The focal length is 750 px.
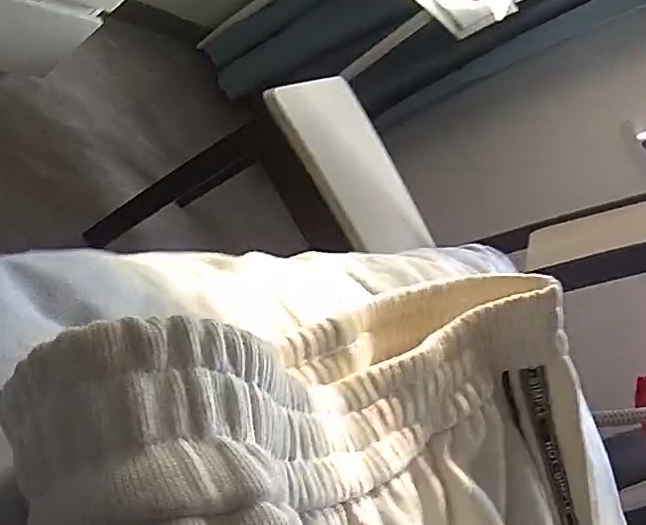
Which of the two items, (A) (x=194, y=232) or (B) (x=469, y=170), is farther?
(B) (x=469, y=170)

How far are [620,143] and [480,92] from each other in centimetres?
38.9

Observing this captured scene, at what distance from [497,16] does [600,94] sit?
14.71 inches

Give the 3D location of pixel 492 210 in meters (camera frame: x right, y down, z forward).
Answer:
(0.448, -0.150, 1.935)

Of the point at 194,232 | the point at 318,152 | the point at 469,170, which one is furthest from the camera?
the point at 469,170

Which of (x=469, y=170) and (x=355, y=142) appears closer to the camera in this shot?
(x=355, y=142)

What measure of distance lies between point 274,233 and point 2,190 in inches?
32.53

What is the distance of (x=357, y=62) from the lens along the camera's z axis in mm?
1806

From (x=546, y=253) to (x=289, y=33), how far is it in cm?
107.6

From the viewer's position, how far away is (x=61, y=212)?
1.251m

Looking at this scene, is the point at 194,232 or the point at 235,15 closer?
the point at 194,232

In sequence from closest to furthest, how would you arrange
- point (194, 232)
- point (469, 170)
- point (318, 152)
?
point (318, 152) < point (194, 232) < point (469, 170)

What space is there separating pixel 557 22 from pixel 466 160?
45.8 centimetres

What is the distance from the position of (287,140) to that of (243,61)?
3.157 feet

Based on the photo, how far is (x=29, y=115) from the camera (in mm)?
1303

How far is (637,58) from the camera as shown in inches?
70.71

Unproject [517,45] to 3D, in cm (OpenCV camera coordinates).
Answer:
(49.5, -55.9, 177.2)

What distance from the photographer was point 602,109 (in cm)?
182.8

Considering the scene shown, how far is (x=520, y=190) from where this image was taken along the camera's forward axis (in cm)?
190.8

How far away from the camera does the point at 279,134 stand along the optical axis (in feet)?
3.670

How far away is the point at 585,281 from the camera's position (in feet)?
3.490

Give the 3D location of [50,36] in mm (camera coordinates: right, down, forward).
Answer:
(-405, -376, 1086)

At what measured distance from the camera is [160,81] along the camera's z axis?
1.777 m
